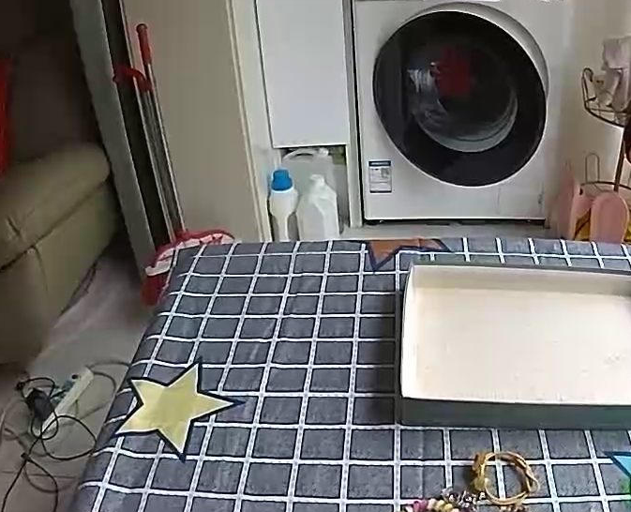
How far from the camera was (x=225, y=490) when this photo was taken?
45.1 cm

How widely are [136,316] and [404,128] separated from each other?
927 millimetres

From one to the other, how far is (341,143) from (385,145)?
0.446 feet

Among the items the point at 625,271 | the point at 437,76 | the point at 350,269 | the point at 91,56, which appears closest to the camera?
the point at 625,271

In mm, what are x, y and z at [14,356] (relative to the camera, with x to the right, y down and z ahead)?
(-756, 221, 1292)

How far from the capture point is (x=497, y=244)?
2.348 feet

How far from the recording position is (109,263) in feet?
5.988

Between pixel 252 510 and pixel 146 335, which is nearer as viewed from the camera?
pixel 252 510

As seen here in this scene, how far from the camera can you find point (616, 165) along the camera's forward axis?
1.613 metres

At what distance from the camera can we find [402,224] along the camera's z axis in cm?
183.4

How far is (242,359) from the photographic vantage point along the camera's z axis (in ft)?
1.923

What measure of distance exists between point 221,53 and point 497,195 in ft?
3.064

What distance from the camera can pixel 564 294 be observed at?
61.9 centimetres

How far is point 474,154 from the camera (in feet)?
5.104

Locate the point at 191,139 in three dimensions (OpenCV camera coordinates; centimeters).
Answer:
(-30.4, -29.2, 138.8)

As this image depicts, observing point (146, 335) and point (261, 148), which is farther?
point (261, 148)

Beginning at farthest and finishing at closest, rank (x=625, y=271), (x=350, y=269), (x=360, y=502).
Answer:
(x=350, y=269)
(x=625, y=271)
(x=360, y=502)

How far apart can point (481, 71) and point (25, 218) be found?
1.160 m

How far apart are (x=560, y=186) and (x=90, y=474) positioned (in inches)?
61.72

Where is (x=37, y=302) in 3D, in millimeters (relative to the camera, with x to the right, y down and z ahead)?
(-645, 85, 1233)

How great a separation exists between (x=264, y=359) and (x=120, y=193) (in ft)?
3.631

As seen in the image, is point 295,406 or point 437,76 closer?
point 295,406

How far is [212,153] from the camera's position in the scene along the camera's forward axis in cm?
141.3
